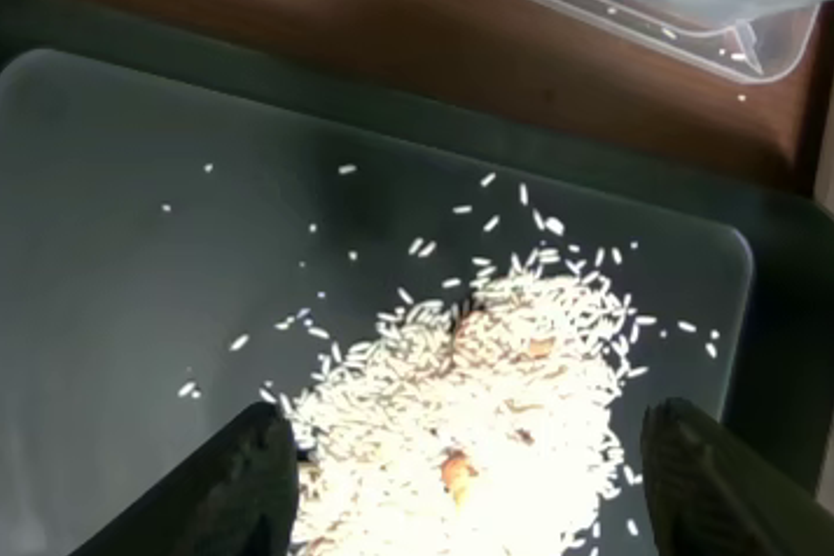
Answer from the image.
Prompt: need to line the fingers up with the black tray at [59, 288], which way, left or right?
Response: Easy: left.

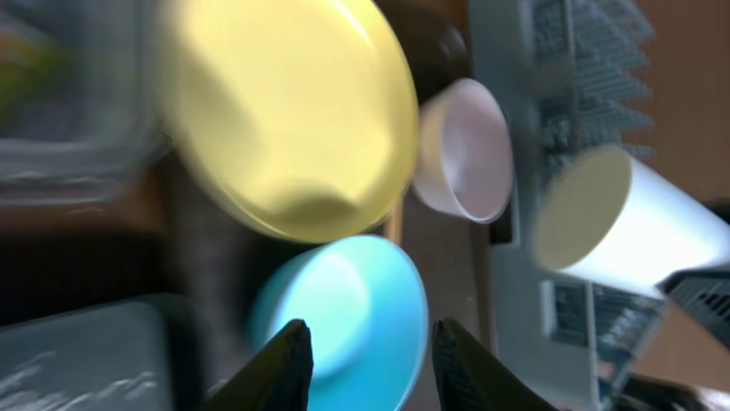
Prompt: need to line the fingers up with the pink bowl at [463, 148], which way, left or right?
Response: Easy: right.

